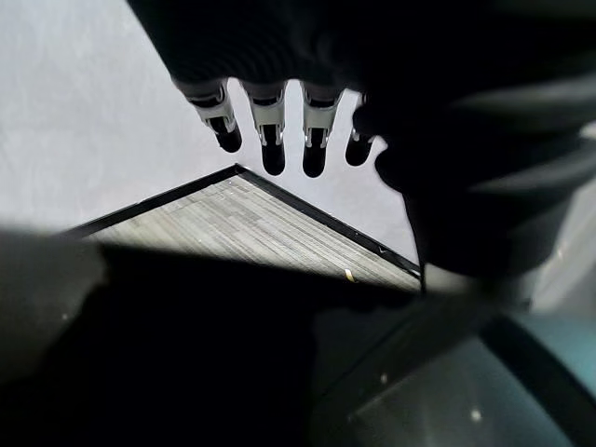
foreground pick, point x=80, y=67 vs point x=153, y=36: point x=153, y=36
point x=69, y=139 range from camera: 28 in
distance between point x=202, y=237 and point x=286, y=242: 10 in
